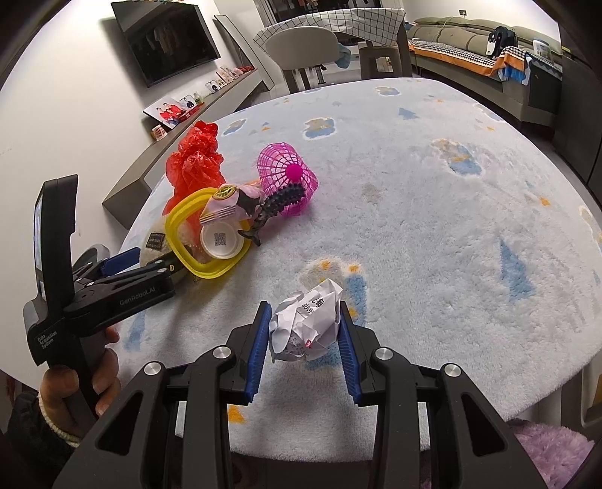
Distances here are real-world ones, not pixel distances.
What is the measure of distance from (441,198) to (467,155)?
4.02 inches

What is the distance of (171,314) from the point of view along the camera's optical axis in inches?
7.53

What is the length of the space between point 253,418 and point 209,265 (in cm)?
13.1

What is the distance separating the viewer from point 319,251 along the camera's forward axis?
0.189 meters

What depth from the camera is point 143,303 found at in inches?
4.87

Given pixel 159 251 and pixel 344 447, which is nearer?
pixel 344 447

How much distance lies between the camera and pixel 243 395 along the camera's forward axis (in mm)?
62

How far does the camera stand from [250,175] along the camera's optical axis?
0.293 meters

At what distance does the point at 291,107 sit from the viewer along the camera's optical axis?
0.434m

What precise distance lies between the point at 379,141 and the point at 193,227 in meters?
0.246

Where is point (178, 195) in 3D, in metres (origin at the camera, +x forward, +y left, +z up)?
(0.219, 0.134, 0.067)

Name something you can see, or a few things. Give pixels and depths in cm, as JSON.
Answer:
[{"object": "pale blue rug-covered table", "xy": [432, 210], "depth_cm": 18.0}, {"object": "crumpled white paper ball", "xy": [307, 323], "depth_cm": 10.4}, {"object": "dark toy", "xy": [274, 210], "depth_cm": 20.1}]

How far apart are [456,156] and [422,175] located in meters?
0.069

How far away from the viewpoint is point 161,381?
0.057 m

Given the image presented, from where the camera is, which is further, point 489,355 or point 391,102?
point 391,102

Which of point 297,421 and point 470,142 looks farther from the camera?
point 470,142

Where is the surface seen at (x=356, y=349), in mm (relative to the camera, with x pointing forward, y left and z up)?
(80, -20, -35)

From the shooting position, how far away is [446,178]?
0.196 meters
